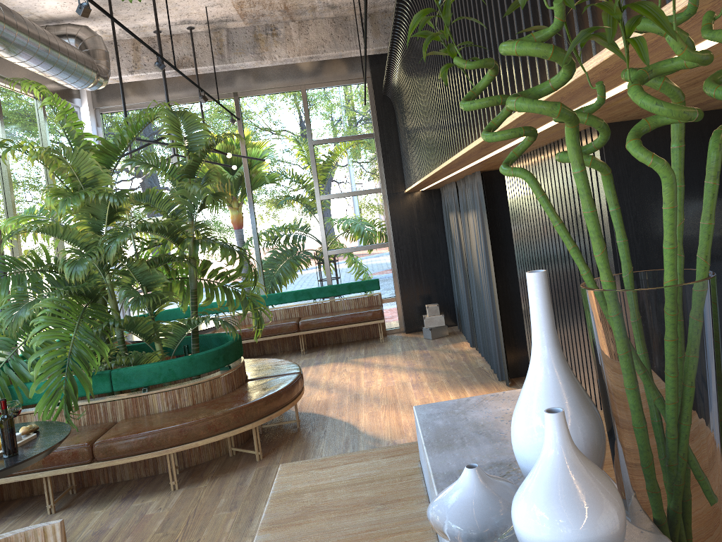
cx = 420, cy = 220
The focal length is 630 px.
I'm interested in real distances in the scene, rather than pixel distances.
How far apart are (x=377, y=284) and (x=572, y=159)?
8.26 m

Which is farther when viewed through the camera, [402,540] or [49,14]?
[49,14]

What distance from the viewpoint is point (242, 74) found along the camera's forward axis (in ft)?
29.5

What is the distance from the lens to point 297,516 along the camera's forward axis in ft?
4.84

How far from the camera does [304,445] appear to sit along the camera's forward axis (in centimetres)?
500

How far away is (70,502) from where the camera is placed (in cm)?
448

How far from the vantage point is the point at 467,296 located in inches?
300

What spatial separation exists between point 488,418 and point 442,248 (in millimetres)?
7614

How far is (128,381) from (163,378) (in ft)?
0.82

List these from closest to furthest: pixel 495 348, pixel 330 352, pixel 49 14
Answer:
pixel 495 348 → pixel 49 14 → pixel 330 352

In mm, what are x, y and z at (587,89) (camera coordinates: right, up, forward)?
(514, 405, 1929)

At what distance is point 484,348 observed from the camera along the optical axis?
685 cm

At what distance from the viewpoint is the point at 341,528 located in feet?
4.55

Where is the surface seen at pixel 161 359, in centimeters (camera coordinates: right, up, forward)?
(-224, -120, 540)

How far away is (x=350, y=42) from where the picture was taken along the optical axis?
8359 millimetres

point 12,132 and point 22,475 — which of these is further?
point 12,132

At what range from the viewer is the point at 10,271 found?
503cm

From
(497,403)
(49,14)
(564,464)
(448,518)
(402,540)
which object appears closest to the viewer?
(564,464)

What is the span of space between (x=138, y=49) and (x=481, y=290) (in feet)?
17.9

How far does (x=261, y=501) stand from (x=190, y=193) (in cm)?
243

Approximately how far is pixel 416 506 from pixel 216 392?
4.00 metres

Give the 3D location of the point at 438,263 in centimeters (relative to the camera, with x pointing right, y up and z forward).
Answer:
(27, -62, 913)

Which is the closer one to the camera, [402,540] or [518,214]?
[402,540]
